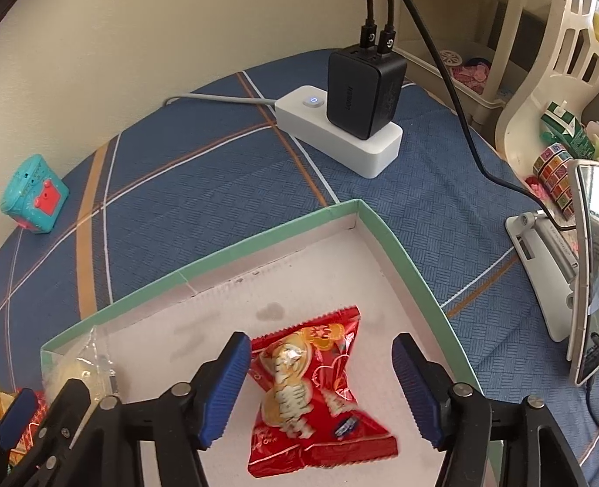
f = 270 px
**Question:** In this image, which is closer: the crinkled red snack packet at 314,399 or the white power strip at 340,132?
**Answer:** The crinkled red snack packet.

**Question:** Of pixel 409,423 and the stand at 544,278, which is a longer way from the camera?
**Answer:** The stand at 544,278.

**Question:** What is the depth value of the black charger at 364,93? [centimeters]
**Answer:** About 15 cm.

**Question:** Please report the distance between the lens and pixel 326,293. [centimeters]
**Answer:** About 17 cm.

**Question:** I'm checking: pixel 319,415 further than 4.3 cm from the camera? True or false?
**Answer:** True.

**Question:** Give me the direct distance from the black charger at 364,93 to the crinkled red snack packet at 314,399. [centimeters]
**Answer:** About 18 cm.

